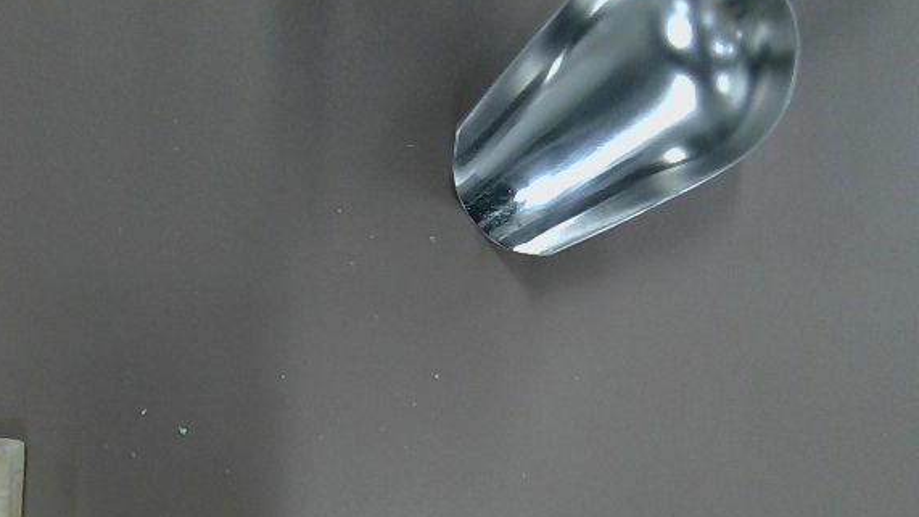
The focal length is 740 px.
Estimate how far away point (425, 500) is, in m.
0.347
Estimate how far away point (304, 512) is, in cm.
34.5
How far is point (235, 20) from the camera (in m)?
0.336
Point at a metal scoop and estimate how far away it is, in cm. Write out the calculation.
Location: (628, 113)
Opposite edges: (453, 175), (792, 11)
Size in pixels = sqrt((792 - 453)^2 + (175 - 11)^2) = 377 px
Real size ≈ 15.0 cm
Distance from the camera = focal length * real size / size in pixels = 740 * 15.0 / 377 = 29.4 cm
